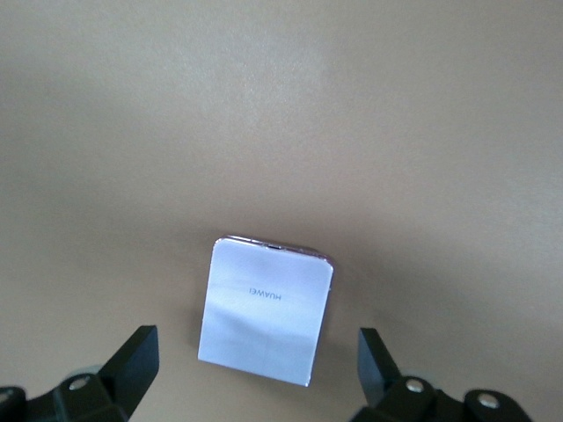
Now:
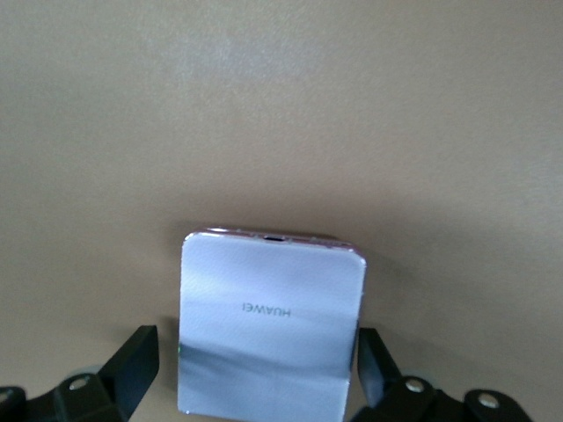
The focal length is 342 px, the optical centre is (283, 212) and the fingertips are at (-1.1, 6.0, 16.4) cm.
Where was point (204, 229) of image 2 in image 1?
[227, 236]
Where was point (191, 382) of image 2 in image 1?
[209, 340]
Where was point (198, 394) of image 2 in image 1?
[213, 349]
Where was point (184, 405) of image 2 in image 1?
[202, 356]
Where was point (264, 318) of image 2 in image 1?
[263, 300]
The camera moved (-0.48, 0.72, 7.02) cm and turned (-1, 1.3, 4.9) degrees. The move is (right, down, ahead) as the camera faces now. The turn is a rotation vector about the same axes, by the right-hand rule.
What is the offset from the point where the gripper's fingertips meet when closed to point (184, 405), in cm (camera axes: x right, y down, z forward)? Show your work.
Same point in image 1: (202, 356)
Lens distortion: small
Corrected for the turn = (202, 356) rotated by (1, -1.3, -4.9) degrees = (207, 356)
Disparity in y = 356 - 405 = -49 px
Pixels from centre = 356 - 212 = 144 px
Depth = (focal length * move down - pixels from centre * move ahead) / disparity = (342 * 0.72 - 144 * 7.02) / (-49) = (246.24 - 1010.88) / (-49) = -764.64 / (-49) = 15.6 cm
Right of the camera = (x - centre x) * depth / focal length = (184 - 283) * 15.6 / 342 = -4.5 cm
Down from the camera = (y - centre y) * depth / focal length = (405 - 212) * 15.6 / 342 = 8.8 cm
Offset = (right, down, depth) - fingertips = (-4.5, 8.8, 15.6) - (-1.1, 6.0, 16.4) = (-3.4, 2.8, -0.8) cm
Is that point where the fingertips would close? no
